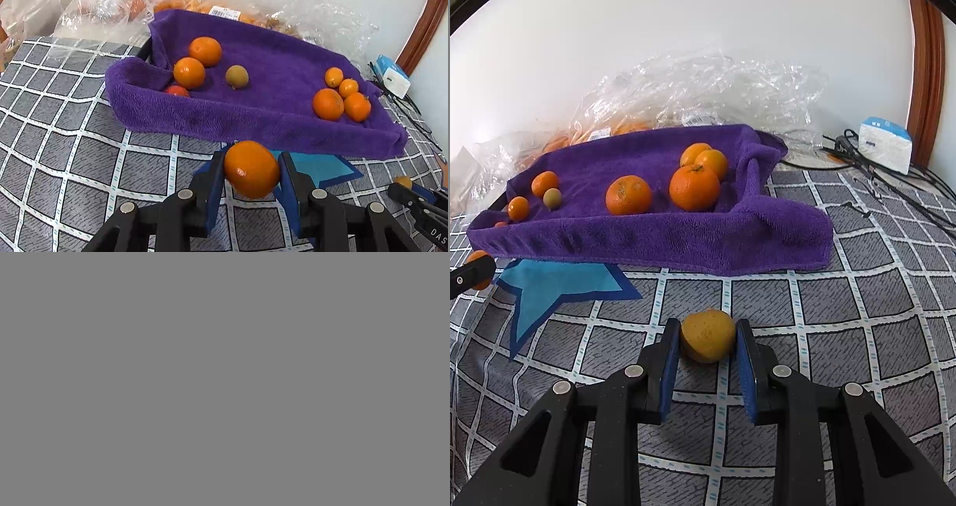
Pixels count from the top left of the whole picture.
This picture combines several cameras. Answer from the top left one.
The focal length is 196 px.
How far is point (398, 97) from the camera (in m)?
0.432
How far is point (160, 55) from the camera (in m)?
0.191
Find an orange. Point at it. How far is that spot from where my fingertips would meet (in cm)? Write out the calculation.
Where the fingertips would meet: pixel (251, 157), depth ≈ 13.1 cm
Orange: pixel (252, 168), depth ≈ 10.1 cm
Forward = object depth - fingertip depth = 10.1 - 13.1 = -3.0 cm
Right of the fingertips ≈ 0.0 cm
Down from the fingertips ≈ -0.2 cm
Distance = √(forward² + right² + down²) = √((-3.0)² + 0.0² + (-0.2)²) = 3.0 cm
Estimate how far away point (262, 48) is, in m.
0.311
